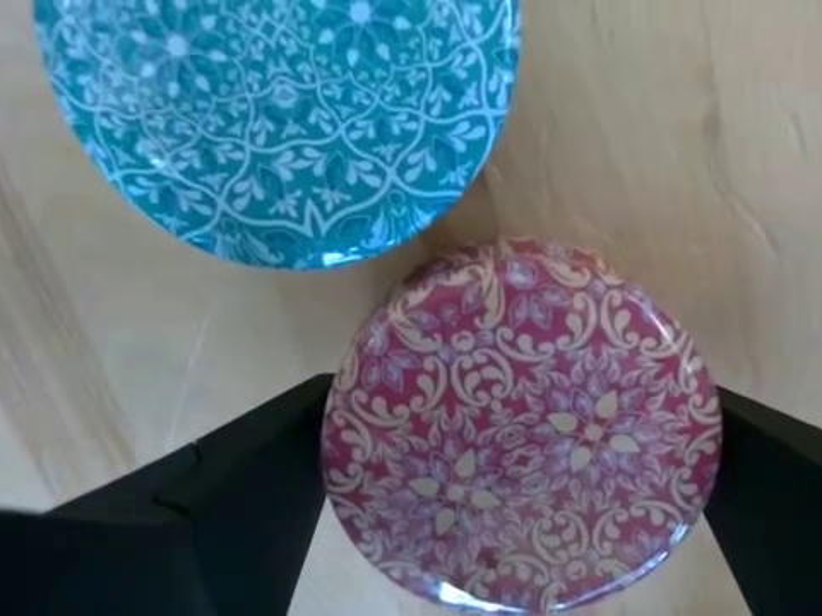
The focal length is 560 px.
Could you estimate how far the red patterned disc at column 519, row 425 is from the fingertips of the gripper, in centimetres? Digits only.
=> 3.0
